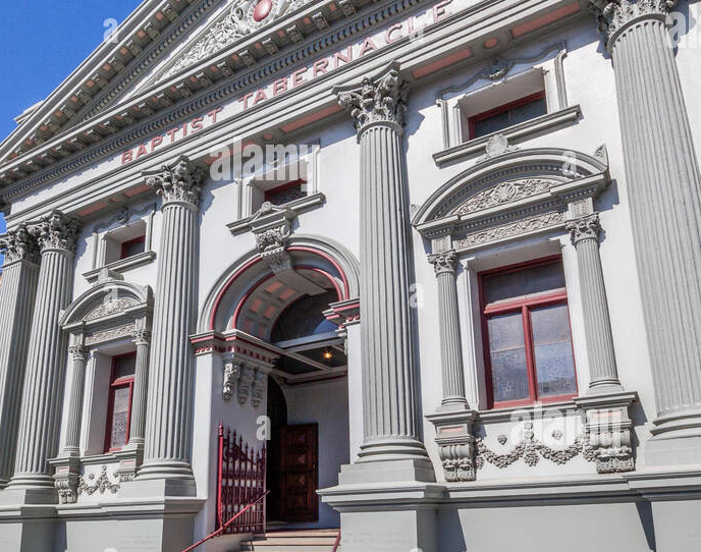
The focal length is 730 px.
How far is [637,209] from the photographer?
420 inches

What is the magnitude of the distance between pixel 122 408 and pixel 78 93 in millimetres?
8232

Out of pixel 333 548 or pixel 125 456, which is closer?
pixel 333 548

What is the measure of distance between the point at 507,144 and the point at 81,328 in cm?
1089

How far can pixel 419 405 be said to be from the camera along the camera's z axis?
12039mm

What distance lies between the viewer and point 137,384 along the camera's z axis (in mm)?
15843

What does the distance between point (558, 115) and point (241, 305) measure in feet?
24.0

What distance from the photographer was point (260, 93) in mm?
15506

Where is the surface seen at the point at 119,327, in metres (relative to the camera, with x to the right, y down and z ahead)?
(-5.38, 1.20, 16.62)

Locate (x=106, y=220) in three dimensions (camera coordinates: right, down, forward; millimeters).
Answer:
(-6291, -1418, 18142)

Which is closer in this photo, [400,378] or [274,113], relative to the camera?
[400,378]

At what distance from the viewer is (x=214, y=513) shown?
559 inches

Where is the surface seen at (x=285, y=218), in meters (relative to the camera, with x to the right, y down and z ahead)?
(-1.32, -1.17, 14.63)

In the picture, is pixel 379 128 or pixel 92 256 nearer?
pixel 379 128

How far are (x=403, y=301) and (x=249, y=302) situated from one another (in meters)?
4.35

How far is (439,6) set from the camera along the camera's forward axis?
13391 millimetres

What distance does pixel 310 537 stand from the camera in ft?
44.4

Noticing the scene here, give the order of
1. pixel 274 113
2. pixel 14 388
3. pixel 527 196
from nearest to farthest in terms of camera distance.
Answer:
pixel 527 196, pixel 274 113, pixel 14 388

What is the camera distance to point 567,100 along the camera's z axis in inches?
477

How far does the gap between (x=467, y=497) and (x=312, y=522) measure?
6.26 metres

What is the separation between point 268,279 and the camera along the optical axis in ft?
50.5

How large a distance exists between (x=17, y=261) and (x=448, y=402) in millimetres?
12848

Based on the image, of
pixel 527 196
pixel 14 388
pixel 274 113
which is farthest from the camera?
pixel 14 388
